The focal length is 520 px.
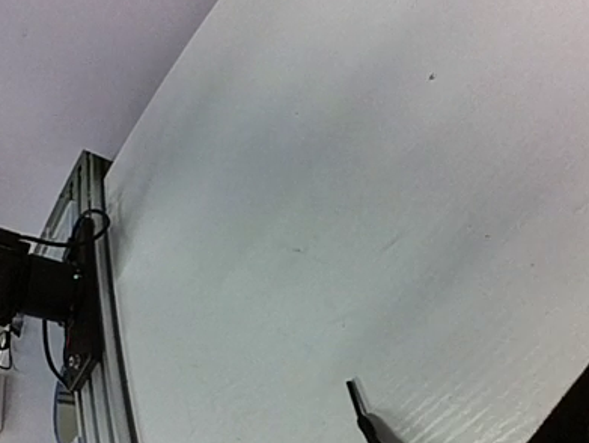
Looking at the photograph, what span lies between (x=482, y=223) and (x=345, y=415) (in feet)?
0.348

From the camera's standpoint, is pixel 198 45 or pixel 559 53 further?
pixel 198 45

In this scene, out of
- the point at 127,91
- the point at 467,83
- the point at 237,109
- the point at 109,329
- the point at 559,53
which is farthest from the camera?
the point at 127,91

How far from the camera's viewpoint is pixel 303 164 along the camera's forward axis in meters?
0.311

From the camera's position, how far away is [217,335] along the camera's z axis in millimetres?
324

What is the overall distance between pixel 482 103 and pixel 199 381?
9.49 inches

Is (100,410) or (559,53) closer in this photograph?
(559,53)

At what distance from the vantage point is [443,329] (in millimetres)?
203

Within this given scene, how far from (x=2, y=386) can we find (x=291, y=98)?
0.707m

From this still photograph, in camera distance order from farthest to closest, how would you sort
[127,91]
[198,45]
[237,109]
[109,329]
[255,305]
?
[127,91], [198,45], [109,329], [237,109], [255,305]

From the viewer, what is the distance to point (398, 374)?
0.213m

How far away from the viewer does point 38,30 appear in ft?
1.633

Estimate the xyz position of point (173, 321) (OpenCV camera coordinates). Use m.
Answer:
(-0.090, 0.073, 0.374)

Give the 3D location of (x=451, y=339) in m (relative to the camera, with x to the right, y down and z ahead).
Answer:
(0.063, 0.047, 0.199)

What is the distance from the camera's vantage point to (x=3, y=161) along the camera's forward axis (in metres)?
0.587

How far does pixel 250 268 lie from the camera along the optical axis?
0.320 m

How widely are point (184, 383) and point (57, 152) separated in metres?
0.397

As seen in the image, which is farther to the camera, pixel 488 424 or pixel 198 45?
pixel 198 45

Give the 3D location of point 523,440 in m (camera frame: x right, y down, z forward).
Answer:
(0.082, 0.077, 0.161)

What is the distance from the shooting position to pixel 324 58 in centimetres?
33.1

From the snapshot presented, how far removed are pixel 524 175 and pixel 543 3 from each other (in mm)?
90

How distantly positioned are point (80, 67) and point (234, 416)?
439 millimetres

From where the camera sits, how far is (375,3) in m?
0.310
